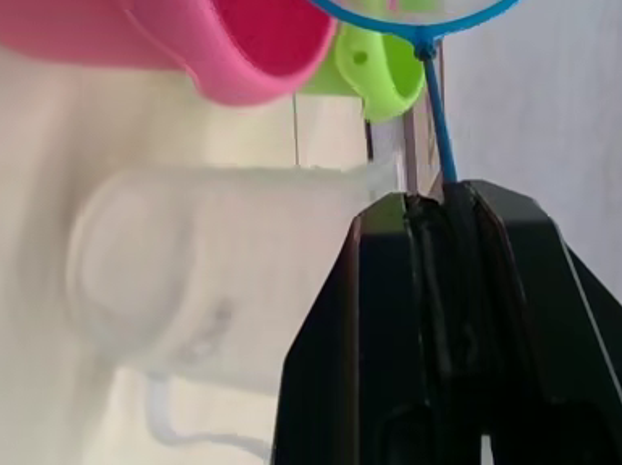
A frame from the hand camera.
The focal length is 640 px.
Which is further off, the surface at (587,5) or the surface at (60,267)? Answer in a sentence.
The more distant is the surface at (587,5).
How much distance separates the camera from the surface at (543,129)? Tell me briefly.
Close to 75.5 centimeters.
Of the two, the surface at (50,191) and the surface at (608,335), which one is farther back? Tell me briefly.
The surface at (50,191), I'd say.
